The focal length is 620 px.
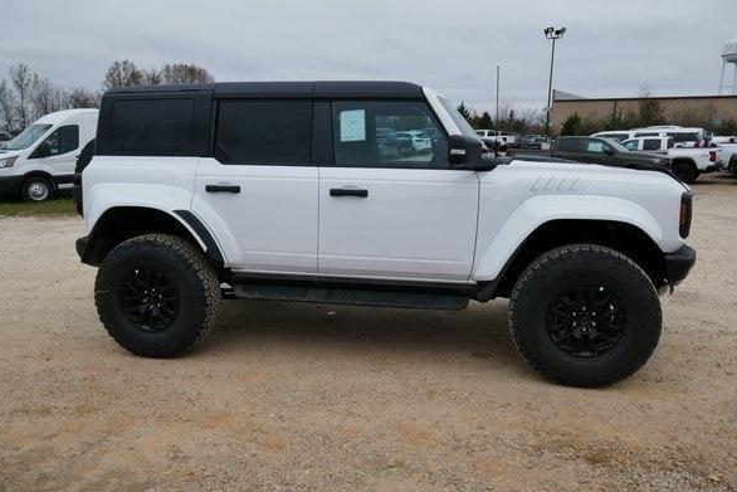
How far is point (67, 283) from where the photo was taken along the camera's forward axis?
277 inches

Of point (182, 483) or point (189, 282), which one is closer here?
point (182, 483)

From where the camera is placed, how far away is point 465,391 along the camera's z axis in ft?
13.5

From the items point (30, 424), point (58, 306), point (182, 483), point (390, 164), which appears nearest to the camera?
point (182, 483)

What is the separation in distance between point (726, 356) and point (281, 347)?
136 inches

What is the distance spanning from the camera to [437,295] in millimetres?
4412

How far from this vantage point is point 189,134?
467 cm

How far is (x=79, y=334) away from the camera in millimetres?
5322

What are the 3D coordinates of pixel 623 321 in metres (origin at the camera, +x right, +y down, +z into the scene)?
(1.66, 0.49, 4.05)

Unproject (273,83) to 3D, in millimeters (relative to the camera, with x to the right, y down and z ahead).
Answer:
(-705, -1205, 4636)

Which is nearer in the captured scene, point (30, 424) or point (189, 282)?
point (30, 424)

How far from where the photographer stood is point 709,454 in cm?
329

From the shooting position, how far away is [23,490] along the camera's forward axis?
300cm

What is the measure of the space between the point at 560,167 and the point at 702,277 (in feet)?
13.5

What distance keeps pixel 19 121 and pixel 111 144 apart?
200 feet

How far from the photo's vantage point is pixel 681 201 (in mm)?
4003

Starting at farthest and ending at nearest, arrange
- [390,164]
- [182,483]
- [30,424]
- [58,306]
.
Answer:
1. [58,306]
2. [390,164]
3. [30,424]
4. [182,483]

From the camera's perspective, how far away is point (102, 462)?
10.7 ft

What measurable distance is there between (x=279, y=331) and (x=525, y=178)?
8.27ft

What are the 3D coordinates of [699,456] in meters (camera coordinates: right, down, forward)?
(1.76, 1.11, 3.28)

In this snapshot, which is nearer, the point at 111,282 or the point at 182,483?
the point at 182,483

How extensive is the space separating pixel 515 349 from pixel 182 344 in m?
2.58

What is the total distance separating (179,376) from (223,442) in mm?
1098
